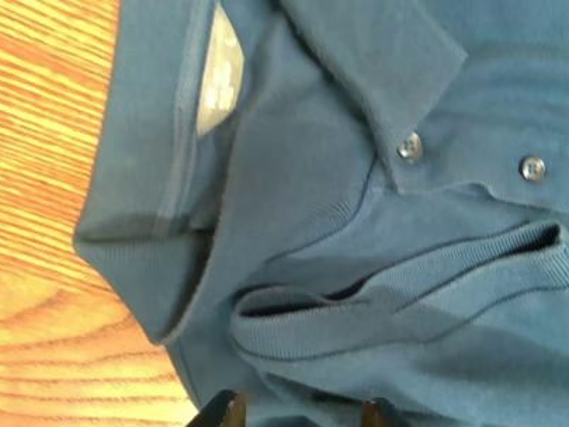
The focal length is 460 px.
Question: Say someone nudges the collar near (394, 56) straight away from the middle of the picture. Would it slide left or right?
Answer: right

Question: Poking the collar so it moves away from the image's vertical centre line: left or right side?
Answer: left

